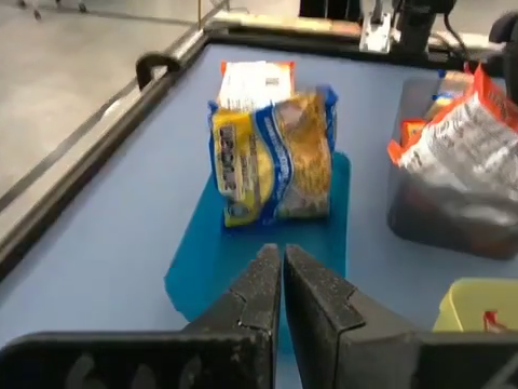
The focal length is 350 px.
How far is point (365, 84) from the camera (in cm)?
56.5
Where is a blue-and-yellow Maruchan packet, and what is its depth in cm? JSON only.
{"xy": [272, 144], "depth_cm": 30.9}
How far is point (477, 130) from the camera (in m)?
0.266
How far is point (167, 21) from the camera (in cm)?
306.1
